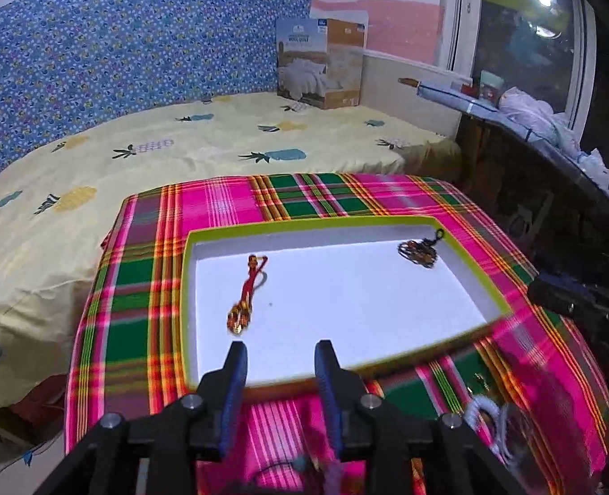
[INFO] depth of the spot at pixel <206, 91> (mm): 1202
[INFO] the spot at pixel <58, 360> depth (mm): 303
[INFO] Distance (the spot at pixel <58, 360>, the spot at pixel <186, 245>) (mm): 384
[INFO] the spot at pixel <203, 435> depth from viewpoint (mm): 58
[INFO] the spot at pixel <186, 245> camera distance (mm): 219
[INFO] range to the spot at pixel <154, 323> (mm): 190
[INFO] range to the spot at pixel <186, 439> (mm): 54
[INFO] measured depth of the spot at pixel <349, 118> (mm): 1206
